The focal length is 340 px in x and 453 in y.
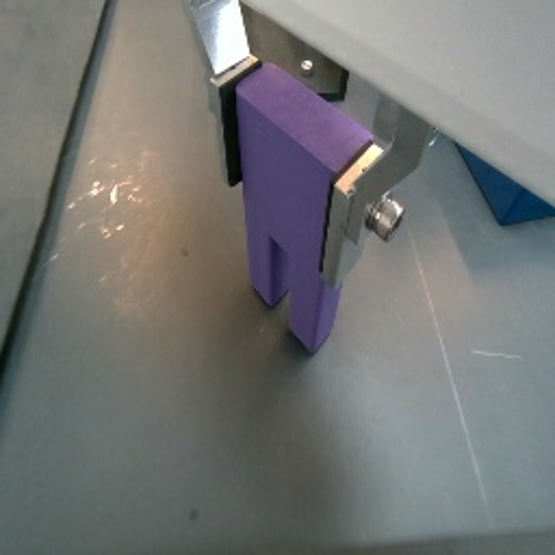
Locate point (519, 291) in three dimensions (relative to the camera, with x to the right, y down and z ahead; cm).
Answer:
(15.9, 0.7, 21.5)

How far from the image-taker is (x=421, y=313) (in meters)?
0.208

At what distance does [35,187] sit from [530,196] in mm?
329

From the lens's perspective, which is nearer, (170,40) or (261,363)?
(261,363)

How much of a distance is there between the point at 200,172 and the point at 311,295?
13.4cm

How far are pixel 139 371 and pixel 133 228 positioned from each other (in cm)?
8.0

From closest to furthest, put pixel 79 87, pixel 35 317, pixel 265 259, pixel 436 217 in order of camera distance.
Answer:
pixel 265 259
pixel 35 317
pixel 436 217
pixel 79 87

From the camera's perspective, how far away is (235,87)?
5.29 inches

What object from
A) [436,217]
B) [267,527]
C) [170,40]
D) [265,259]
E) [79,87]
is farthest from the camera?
[170,40]

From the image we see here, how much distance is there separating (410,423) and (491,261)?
0.109m

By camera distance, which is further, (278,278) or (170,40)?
(170,40)

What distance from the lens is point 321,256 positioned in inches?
5.55

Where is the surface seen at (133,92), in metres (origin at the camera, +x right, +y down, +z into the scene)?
(-0.121, -0.122, 0.295)

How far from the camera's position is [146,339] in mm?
198

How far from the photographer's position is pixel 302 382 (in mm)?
188

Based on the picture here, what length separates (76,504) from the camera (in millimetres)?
162

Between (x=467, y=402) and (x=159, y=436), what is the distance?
16.7cm

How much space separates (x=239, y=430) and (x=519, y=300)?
184 millimetres

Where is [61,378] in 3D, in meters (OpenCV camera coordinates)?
(-0.117, 0.042, 0.187)

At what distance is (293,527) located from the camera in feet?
0.521

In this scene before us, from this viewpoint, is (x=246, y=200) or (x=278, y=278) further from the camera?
(x=278, y=278)

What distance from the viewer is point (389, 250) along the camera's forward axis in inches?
8.93

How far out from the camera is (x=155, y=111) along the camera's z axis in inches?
11.17
